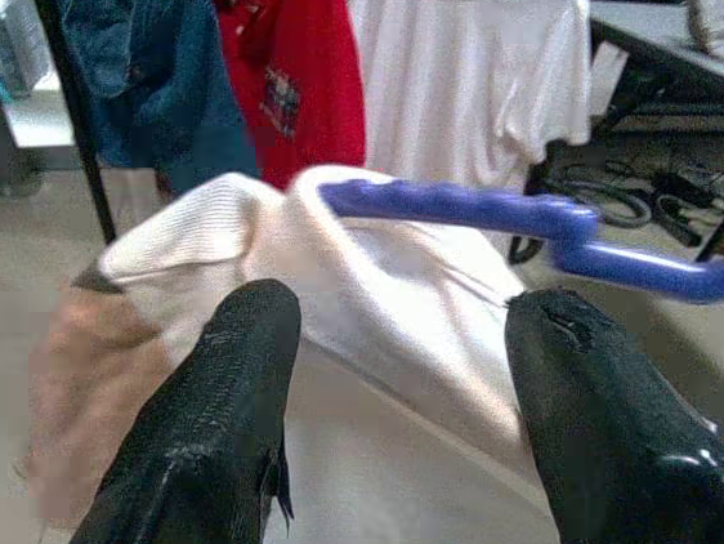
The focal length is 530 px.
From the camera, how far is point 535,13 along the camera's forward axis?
696 mm

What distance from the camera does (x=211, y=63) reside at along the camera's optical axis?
0.649 meters

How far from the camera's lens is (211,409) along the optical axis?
0.205ft

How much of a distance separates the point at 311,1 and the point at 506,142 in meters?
0.351

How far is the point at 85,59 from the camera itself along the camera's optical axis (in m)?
0.663

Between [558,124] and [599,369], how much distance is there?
0.759 m

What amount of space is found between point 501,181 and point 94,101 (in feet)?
1.998

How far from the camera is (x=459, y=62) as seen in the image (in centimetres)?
78.2

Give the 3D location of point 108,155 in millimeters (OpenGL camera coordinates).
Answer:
(-390, 180, -801)

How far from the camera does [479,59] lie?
764mm

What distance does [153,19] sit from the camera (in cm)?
60.4

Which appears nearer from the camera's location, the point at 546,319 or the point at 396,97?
the point at 546,319

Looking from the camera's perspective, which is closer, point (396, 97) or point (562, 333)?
point (562, 333)

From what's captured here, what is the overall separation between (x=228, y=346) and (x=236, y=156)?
27.59 inches

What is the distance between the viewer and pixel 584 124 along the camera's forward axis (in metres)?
0.741

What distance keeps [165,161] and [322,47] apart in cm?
30.2

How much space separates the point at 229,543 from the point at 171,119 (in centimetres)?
71.2

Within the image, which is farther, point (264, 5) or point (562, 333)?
point (264, 5)

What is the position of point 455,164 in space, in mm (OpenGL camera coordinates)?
(153, 177, -857)

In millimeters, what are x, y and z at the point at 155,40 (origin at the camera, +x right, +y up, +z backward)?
(-247, 276, -621)

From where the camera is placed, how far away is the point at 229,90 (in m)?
0.674

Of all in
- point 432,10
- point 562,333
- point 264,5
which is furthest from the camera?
point 432,10

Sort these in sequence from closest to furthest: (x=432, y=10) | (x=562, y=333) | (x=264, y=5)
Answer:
(x=562, y=333) < (x=264, y=5) < (x=432, y=10)
